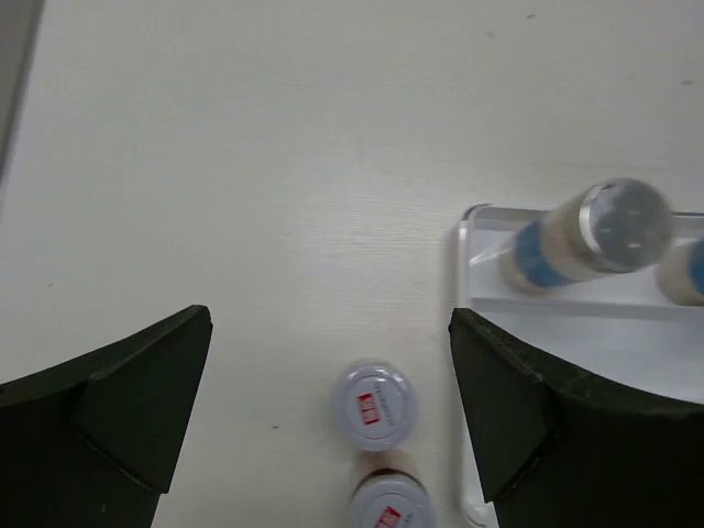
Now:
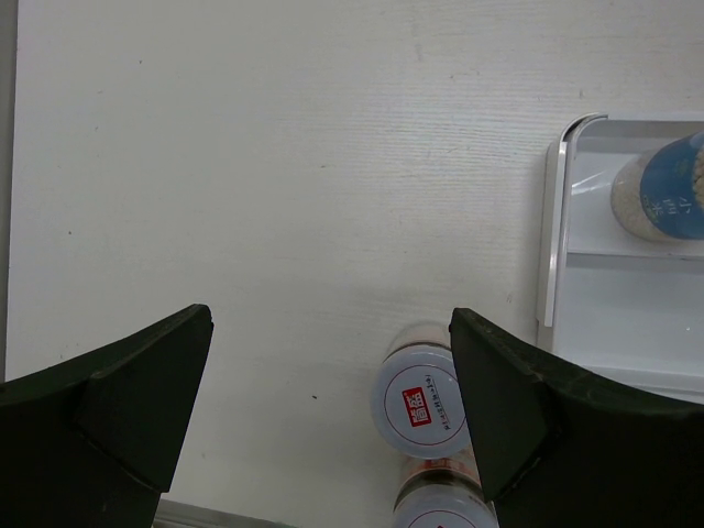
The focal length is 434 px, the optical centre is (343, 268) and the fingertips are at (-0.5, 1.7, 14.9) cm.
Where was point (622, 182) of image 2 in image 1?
[505, 251]
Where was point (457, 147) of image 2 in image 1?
[389, 224]
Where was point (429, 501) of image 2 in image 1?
[381, 486]
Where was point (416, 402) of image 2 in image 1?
[368, 404]
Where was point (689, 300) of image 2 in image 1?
[557, 334]
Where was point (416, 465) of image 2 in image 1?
[368, 457]
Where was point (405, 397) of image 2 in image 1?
[359, 401]
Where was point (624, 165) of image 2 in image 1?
[505, 239]
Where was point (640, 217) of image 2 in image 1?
[518, 274]
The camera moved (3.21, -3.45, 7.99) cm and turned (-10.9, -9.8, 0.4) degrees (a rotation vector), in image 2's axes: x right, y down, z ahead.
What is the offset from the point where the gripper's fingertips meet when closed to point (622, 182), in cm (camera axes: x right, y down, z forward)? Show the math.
Match in image 1: (505, 251)
Lens distortion: small, but the parallax is too slight for a reliable depth
Depth by eye ≈ 27.6 cm
Right of the camera ≈ 18.0 cm
Down from the camera ≈ -5.6 cm
Offset = (right, down, depth) - fingertips = (18.0, -5.6, 27.6) - (-0.5, 1.7, 14.9) = (18.5, -7.3, 12.7) cm
Between the fingers? no
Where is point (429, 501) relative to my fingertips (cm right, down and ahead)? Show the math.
Match in image 1: (381, 486)
Lens distortion: small
Without the rotation = (381, 486) rotated by (10.9, 9.8, -0.4) degrees = (453, 395)
Disparity in y = 395 - 501 = -106 px
Pixels from centre = 395 - 268 = 127 px
Depth = (focal length × move down - pixels from centre × move ahead) / disparity = (434 × (-3.45) - 127 × 7.99) / (-106) = (-1497.3 - 1014.73) / (-106) = -2512.03 / (-106) = 23.7 cm
Right of the camera ≈ 4.7 cm
Down from the camera ≈ 12.9 cm
Offset = (right, down, depth) - fingertips = (4.7, 12.9, 23.7) - (-0.5, 1.7, 14.9) = (5.2, 11.2, 8.8) cm
Between the fingers? no
